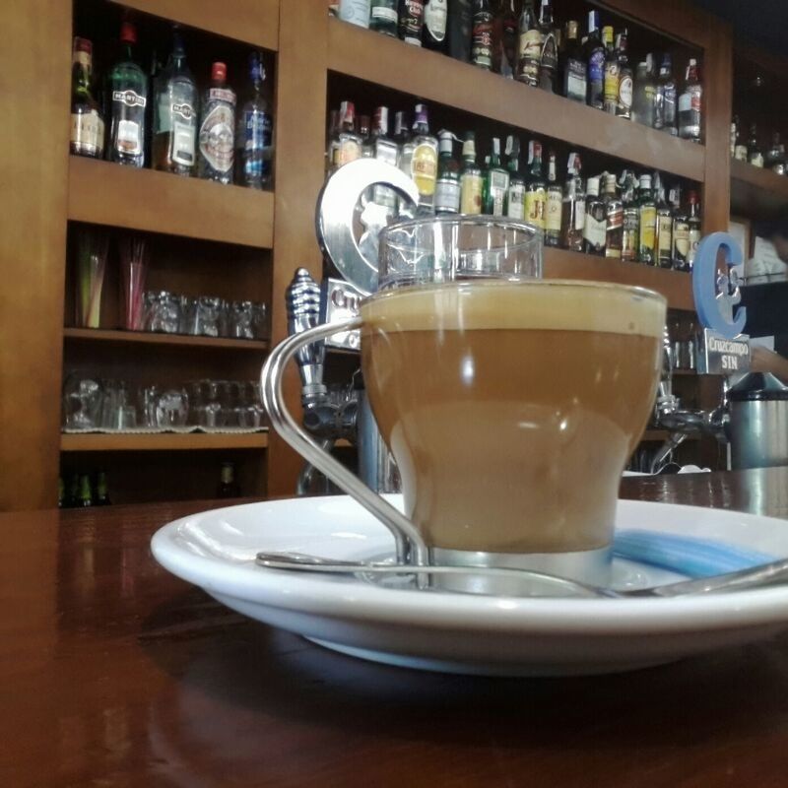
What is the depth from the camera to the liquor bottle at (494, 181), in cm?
206.8
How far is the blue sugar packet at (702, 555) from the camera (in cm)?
34.7
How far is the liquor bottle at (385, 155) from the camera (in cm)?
184.1
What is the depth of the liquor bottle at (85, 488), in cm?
159.8
